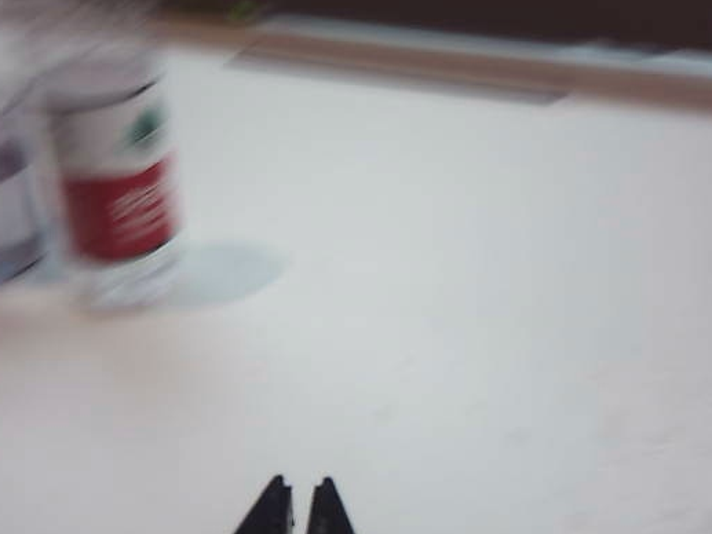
How far from the camera would you say the surface at column 667, row 156 is? No need to be exact. Reply in plain English. Roughly 54 centimetres from the viewpoint.
How much further from the camera does the surface at column 226, row 219 appear to be than the surface at column 478, row 358? No need to be exact. Reply in plain English. Around 11 centimetres deeper.
Which of the surface at column 54, row 124 or the surface at column 186, row 263 is the shorter distance from the camera? Reply in plain English. It looks like the surface at column 54, row 124 is nearer.
